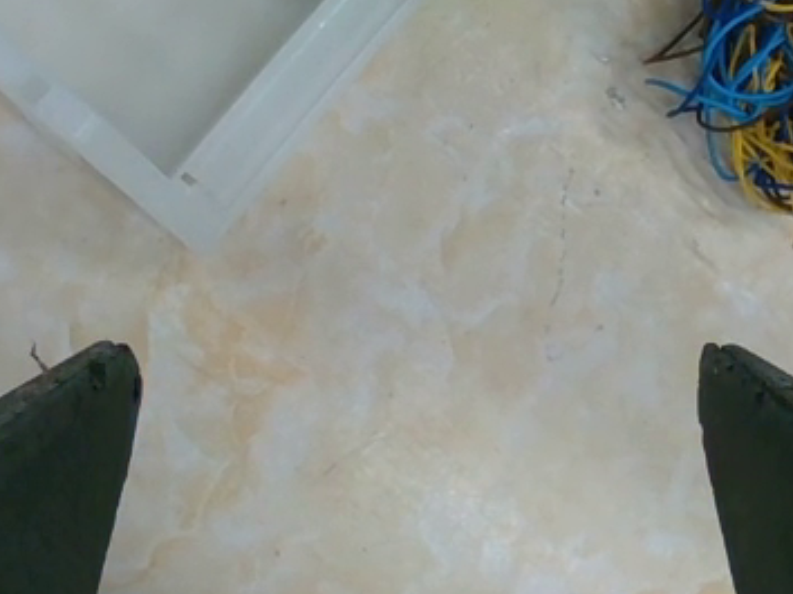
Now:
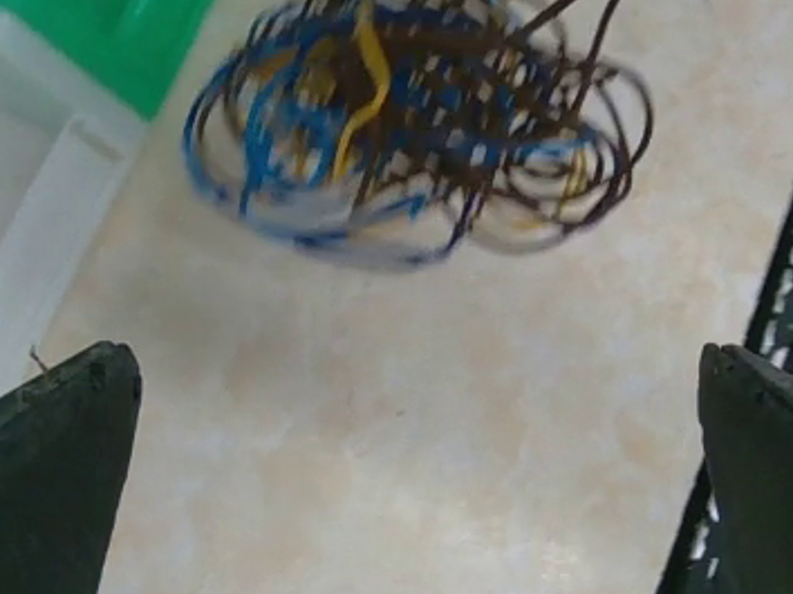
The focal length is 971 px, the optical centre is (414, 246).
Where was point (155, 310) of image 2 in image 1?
[391, 160]
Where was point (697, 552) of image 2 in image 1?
out of view
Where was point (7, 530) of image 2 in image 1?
on the gripper
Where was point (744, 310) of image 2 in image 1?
out of view
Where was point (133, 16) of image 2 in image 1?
out of view
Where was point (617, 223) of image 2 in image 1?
out of view
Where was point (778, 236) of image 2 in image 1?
out of view
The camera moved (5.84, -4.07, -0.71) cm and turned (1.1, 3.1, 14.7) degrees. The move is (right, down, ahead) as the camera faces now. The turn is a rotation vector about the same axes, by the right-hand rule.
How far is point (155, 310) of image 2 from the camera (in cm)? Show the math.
Same point in image 1: (391, 160)
Lens distortion: small
Without the rotation = (391, 160) rotated by (-1.1, -3.1, -14.7) degrees = (320, 194)
Shift in x = 320 - 155 = 165 px
Pixels from centre = 320 - 414 = -94 px
Depth = (focal length * move right - pixels from centre * move ahead) / shift = (971 * 5.84 - (-94) * (-0.71)) / 165 = (5670.64 - 66.74) / 165 = 5603.9 / 165 = 34.0 cm
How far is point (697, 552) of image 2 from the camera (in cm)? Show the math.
Same point in image 1: out of view, so can't triangulate
Estimated depth: about 37.1 cm
